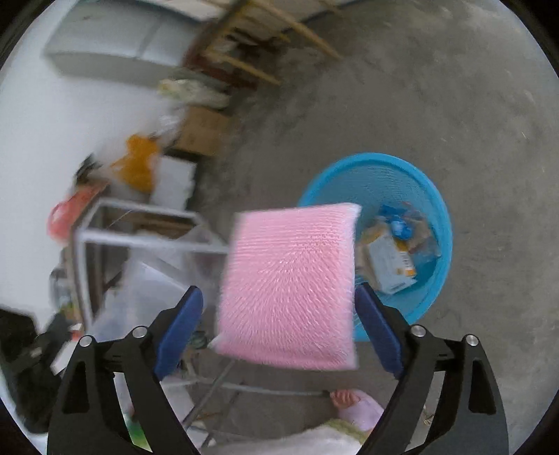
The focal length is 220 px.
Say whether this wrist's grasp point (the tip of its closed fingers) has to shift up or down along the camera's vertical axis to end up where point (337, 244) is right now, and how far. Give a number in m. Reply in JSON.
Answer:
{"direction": "up", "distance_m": 0.029}

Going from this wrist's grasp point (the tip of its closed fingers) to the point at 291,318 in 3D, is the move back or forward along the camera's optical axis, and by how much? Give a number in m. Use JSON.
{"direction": "back", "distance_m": 0.029}

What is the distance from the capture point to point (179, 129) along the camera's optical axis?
1079 millimetres

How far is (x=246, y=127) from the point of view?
1.01m

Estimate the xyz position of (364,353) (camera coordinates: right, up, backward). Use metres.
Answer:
(0.209, -0.292, -0.425)

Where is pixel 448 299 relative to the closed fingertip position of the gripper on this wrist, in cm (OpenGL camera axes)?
(32.9, -9.4, -17.2)

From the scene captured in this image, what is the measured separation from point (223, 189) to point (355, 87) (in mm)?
823

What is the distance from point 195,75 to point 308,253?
5.179ft

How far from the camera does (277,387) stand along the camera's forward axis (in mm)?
624

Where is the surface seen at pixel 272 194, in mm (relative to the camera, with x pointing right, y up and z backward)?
(-16, 132, -768)

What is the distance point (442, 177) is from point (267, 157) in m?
0.64

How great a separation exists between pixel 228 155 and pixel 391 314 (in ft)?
3.86

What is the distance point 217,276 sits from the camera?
1.01 m

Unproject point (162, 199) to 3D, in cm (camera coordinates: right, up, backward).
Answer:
(-83.2, 23.5, -140.6)

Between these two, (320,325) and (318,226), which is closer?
(320,325)

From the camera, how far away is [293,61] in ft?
2.53

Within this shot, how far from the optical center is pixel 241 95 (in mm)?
1142

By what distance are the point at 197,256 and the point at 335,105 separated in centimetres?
97.8

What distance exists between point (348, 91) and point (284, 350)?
697 mm

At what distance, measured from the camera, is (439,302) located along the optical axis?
31.5 cm

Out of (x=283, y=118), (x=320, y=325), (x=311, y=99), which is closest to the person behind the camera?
(x=320, y=325)

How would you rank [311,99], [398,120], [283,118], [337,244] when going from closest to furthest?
[337,244] → [398,120] → [311,99] → [283,118]

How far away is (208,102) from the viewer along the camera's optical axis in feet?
3.93

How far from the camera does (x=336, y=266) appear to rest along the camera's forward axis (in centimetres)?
11.0

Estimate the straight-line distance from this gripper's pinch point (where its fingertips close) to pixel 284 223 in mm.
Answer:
42

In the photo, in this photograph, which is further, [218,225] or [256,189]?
[218,225]

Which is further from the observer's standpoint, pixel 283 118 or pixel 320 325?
pixel 283 118
